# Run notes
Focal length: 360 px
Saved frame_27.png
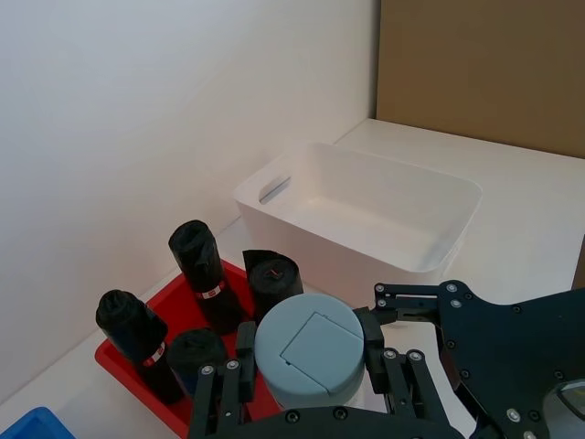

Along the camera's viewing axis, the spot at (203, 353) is 260 mm out.
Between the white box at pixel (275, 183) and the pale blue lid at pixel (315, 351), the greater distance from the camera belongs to the white box.
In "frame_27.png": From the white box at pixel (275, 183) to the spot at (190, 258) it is 262 mm.
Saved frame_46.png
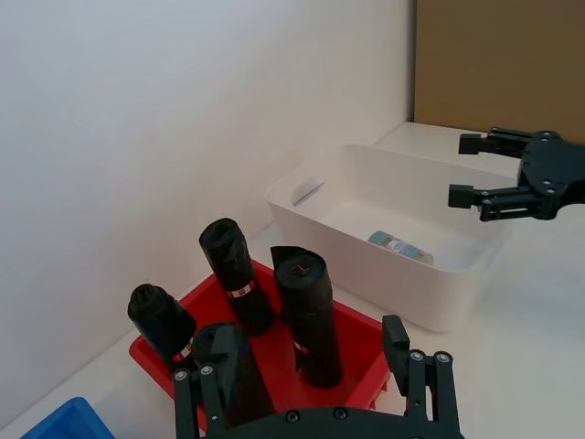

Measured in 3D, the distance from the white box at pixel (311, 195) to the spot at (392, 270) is 240 mm.
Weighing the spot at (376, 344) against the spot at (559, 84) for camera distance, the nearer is the spot at (376, 344).
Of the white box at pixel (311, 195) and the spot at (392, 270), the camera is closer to the spot at (392, 270).
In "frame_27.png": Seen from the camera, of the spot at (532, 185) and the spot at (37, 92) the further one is the spot at (532, 185).
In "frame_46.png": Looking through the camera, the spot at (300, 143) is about 659 mm away.
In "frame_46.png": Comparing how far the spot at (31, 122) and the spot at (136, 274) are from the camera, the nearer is the spot at (31, 122).
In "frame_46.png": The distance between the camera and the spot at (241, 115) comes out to 544 mm.
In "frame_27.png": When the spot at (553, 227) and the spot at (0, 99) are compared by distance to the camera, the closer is the spot at (0, 99).
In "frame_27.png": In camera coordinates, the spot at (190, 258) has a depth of 362 mm.
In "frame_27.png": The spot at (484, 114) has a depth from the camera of 769 mm.
